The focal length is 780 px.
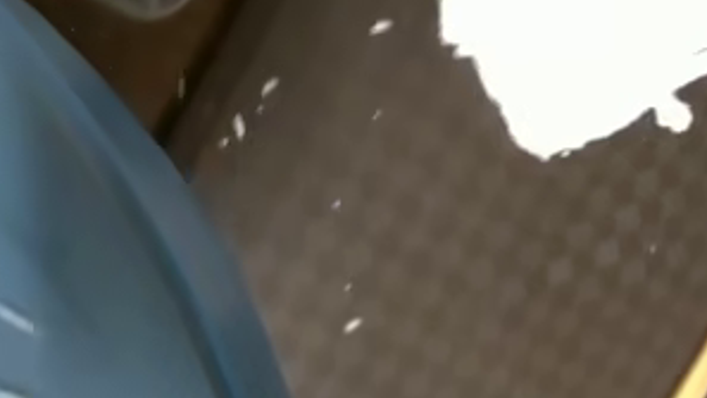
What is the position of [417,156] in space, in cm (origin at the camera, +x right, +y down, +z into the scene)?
(2.4, -1.6, 30.5)

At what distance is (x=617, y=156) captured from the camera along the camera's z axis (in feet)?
1.12

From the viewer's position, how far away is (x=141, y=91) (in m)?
0.26

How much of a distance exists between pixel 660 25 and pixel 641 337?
0.15 metres

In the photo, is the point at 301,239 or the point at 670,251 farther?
the point at 670,251

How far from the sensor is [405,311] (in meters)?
0.32

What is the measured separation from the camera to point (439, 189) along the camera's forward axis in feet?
1.02

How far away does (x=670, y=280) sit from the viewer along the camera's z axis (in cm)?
36.5

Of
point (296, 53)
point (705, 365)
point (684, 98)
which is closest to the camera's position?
point (296, 53)

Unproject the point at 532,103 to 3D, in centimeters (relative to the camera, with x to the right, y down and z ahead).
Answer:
(6.9, -3.6, 31.2)

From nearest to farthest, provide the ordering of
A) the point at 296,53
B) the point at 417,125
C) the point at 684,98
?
the point at 296,53 → the point at 417,125 → the point at 684,98

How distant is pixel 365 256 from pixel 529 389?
106 millimetres

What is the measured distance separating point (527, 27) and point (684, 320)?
0.17 meters

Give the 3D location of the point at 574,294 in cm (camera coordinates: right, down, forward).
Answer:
(9.7, 4.3, 34.6)

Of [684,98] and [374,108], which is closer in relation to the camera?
[374,108]

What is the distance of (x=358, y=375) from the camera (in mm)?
313

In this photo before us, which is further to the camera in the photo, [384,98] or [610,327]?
[610,327]

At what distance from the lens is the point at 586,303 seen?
350 millimetres

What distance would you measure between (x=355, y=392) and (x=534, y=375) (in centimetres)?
8.6

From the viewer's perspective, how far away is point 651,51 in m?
0.30

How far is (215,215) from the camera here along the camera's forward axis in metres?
0.28

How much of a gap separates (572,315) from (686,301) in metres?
0.06

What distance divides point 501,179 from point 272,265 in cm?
10.1
